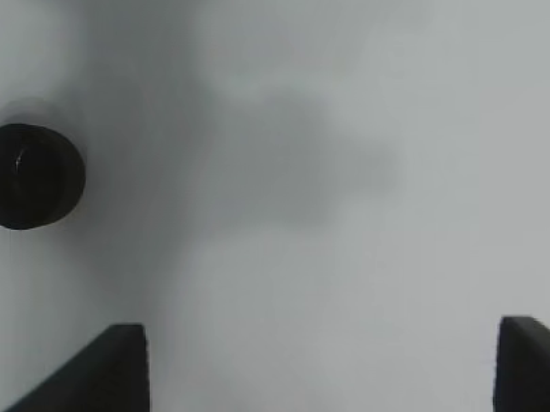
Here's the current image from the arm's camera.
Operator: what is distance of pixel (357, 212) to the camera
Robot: 32.3 centimeters
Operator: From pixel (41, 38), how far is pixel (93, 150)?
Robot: 6.5 centimeters
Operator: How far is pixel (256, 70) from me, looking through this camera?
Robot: 33.2 centimeters
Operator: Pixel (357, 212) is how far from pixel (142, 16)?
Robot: 14.8 centimeters
